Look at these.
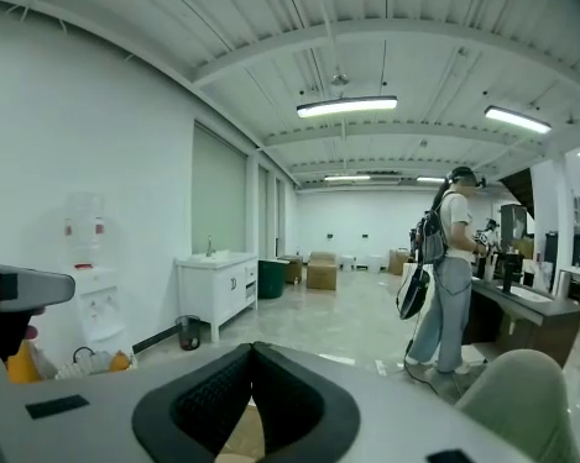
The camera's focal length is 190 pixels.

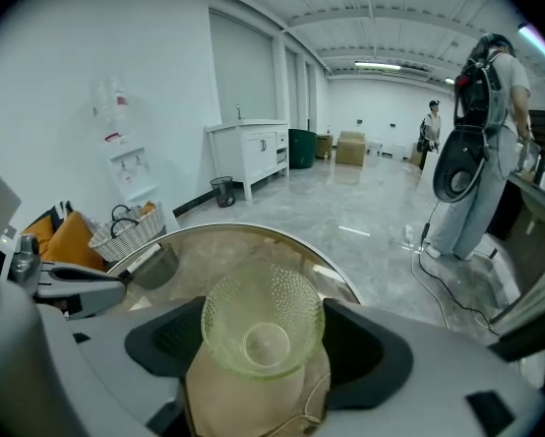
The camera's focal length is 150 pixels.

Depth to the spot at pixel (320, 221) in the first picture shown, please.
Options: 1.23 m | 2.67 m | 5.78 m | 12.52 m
5.78 m
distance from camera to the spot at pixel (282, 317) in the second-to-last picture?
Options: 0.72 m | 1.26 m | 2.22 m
2.22 m
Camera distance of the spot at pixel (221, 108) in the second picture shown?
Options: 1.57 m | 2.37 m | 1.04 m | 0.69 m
1.57 m
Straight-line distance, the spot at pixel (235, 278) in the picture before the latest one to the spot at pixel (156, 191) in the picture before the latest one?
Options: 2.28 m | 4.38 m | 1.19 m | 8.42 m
1.19 m
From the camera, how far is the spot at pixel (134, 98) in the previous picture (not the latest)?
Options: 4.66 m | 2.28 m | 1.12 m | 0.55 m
1.12 m
